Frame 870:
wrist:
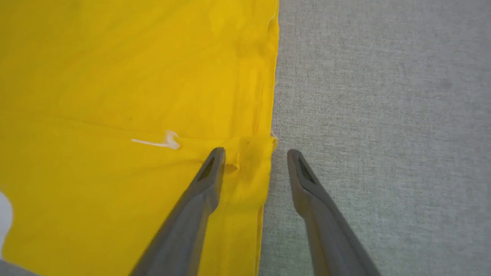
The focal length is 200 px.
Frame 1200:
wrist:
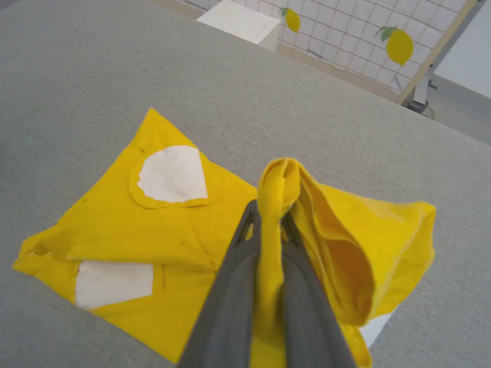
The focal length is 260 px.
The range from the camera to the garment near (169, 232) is 234 millimeters.
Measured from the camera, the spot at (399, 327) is 215 millimeters away.
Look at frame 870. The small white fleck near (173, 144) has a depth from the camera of 119 millimeters.
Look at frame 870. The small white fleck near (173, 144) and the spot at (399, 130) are 129 millimeters apart.
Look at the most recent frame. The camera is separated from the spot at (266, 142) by 300 millimeters.
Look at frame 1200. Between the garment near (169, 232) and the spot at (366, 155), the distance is 237 millimeters.
